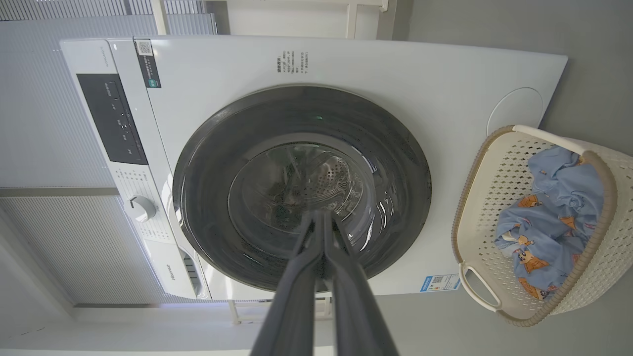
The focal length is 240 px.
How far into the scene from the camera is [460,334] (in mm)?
678

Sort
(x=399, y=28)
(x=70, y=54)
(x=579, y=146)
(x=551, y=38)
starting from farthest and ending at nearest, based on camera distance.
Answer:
(x=399, y=28)
(x=551, y=38)
(x=70, y=54)
(x=579, y=146)

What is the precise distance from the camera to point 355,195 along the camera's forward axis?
0.520 meters

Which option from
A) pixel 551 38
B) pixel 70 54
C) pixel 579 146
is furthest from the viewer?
pixel 551 38

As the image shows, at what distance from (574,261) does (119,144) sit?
72.4 cm

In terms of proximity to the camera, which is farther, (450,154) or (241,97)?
(450,154)

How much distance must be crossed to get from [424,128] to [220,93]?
1.100ft

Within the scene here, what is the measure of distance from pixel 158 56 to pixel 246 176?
22.9 cm

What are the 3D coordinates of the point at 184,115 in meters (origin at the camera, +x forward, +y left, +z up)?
(0.389, 0.208, 0.097)

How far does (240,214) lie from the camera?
20.11 inches

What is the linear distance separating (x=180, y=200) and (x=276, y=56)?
0.293 metres

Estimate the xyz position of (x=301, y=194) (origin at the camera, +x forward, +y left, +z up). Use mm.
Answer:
(530, 30, -38)

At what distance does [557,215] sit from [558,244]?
0.163 ft

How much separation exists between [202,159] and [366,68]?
11.57 inches

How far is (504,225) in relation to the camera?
0.443 meters

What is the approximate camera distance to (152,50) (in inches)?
13.45

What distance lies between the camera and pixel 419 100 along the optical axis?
394mm

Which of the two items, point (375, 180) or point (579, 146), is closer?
point (579, 146)

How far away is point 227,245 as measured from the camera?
0.507 meters

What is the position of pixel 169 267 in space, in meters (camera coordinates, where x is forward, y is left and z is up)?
(0.552, 0.331, -0.205)

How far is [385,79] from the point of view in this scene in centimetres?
37.6

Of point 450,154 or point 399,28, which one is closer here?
point 450,154

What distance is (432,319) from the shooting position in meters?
0.825
